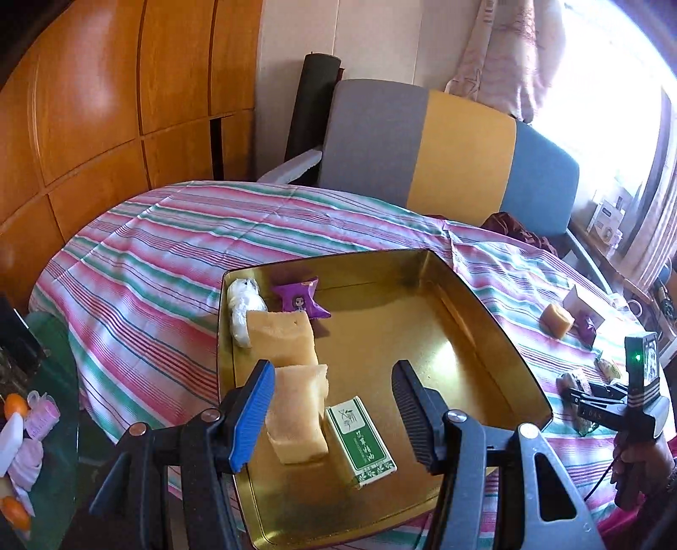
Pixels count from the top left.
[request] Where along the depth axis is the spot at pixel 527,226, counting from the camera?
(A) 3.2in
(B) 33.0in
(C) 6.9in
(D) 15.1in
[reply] (B)
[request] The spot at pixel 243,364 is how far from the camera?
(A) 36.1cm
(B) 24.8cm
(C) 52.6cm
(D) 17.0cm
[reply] (B)
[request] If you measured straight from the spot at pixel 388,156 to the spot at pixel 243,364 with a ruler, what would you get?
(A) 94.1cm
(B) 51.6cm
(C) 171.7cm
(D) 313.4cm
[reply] (A)
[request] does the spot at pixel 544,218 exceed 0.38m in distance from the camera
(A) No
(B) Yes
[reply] (B)
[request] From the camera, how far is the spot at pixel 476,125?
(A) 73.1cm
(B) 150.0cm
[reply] (A)
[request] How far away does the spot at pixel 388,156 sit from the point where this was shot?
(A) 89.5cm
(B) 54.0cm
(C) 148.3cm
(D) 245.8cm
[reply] (A)
